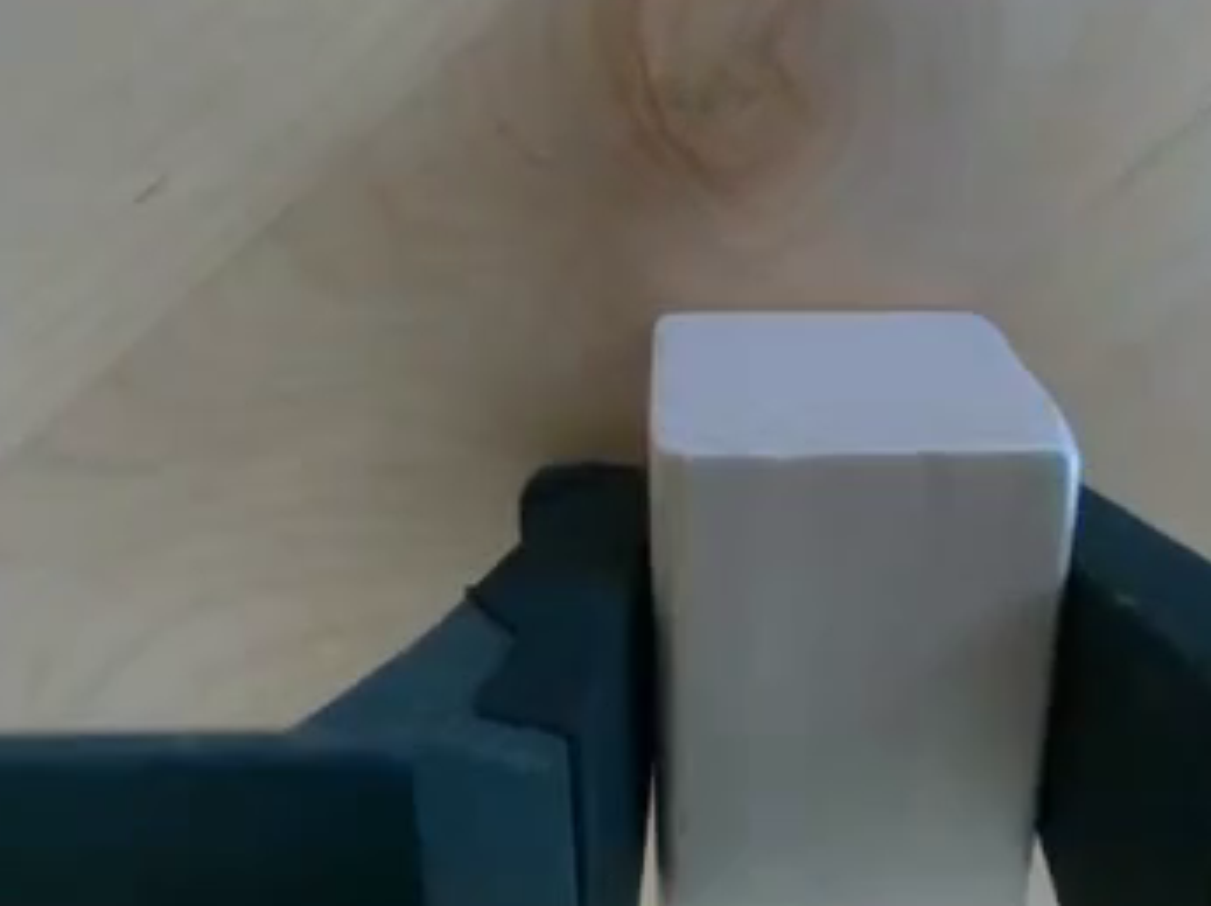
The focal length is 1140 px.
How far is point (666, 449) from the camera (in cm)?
7.4
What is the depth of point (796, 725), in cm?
7.9
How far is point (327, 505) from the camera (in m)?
0.102
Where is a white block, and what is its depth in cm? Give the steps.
Position in the image: (869, 470)
Edge pixels: (659, 622), (1051, 622)
Apparent size = 1051 - 659 = 392 px
Actual size ≈ 2.7 cm
Distance = focal length * actual size / apparent size = 1140 * 2.7 / 392 = 7.9 cm
